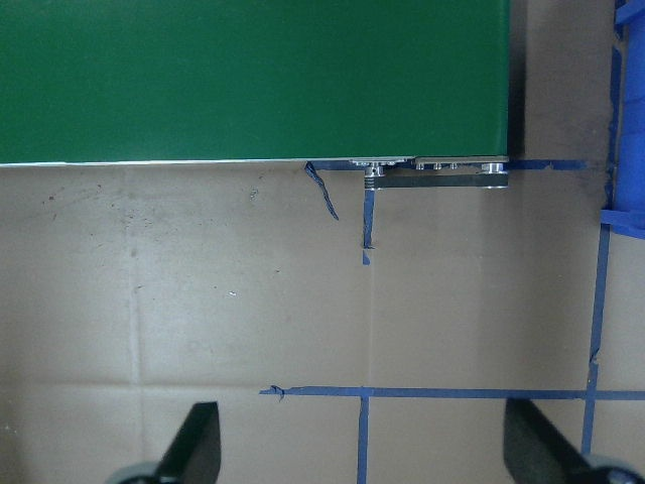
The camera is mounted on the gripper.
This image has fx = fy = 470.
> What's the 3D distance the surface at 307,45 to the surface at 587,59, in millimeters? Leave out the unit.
275
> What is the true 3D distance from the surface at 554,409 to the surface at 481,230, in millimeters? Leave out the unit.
210
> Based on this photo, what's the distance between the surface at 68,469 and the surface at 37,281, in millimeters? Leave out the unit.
216
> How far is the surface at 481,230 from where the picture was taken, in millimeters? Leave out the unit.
476
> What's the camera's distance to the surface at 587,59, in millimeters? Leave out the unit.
452
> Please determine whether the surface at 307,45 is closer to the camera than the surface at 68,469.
Yes.
